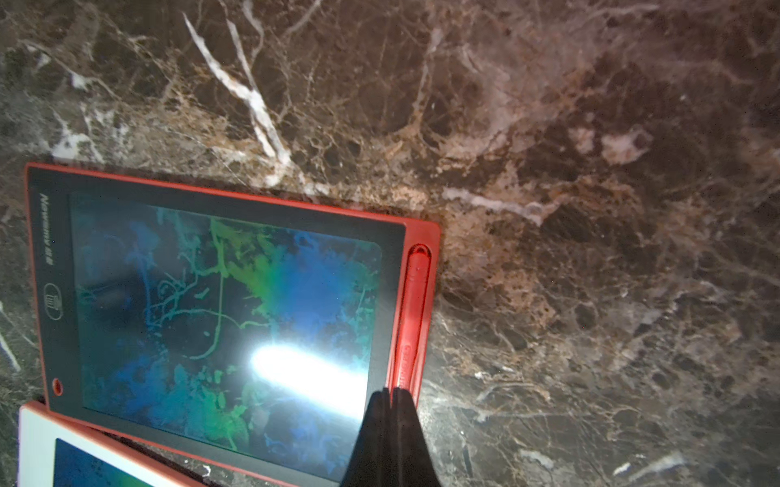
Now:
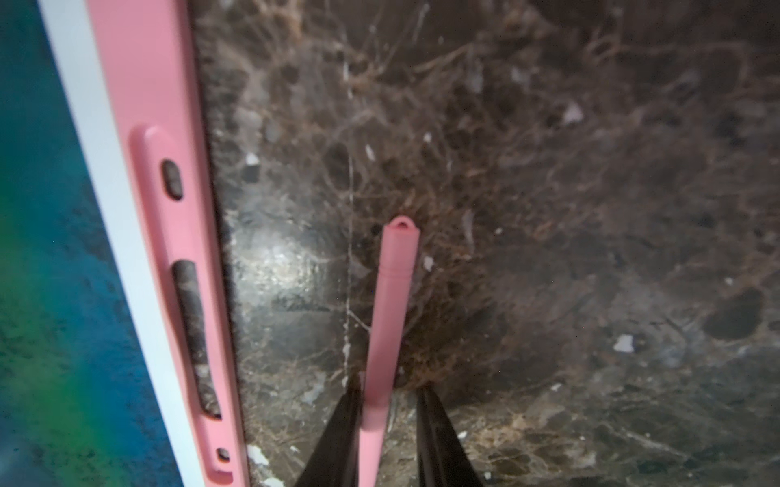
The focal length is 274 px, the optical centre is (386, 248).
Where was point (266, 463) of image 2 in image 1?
out of view
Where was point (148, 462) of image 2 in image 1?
out of view
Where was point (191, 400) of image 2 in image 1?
out of view
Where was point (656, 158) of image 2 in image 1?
out of view
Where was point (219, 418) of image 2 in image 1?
out of view
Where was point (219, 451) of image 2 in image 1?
out of view
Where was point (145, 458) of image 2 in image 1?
out of view
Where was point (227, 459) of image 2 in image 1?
out of view
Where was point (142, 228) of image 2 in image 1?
out of view
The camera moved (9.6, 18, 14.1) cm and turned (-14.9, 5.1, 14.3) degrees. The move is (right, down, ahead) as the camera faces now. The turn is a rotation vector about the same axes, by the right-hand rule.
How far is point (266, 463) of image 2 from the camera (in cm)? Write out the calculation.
In image 1: out of view, so can't triangulate
Depth: about 11.0 cm
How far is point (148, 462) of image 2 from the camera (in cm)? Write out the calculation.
In image 1: out of view, so can't triangulate
Depth: about 10.4 cm
